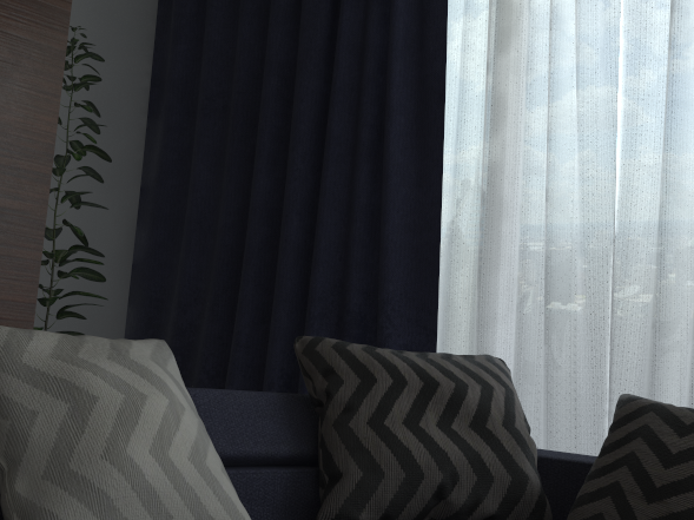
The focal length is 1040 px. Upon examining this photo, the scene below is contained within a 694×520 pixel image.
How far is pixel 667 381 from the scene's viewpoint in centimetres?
306

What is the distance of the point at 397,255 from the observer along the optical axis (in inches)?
143

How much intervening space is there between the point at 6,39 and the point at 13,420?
1.61 meters

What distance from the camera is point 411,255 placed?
3.63 m

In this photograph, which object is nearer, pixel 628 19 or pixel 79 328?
pixel 628 19

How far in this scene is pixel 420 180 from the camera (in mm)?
3657

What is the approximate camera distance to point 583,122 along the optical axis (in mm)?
3327

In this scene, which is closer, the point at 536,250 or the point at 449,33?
the point at 536,250

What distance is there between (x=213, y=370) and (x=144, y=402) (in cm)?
240

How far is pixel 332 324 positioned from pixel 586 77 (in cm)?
125

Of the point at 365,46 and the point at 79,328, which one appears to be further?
the point at 79,328

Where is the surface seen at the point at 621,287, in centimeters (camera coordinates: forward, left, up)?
(319, -82, -8)

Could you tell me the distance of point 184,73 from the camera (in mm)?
4496

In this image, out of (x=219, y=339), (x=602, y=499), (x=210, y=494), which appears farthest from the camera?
(x=219, y=339)

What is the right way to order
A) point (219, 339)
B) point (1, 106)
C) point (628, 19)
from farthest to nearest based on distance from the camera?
point (219, 339)
point (628, 19)
point (1, 106)

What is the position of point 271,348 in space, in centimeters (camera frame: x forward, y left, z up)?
(390, 28, -33)

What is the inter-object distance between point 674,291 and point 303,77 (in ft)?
5.38

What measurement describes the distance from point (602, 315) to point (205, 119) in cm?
192

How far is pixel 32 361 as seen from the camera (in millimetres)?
1718

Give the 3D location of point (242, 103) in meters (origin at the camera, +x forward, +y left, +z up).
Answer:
(4.23, 0.43, 0.64)

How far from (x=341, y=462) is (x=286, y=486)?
130 millimetres

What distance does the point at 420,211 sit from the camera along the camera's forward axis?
3.64 metres

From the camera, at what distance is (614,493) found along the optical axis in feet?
7.43
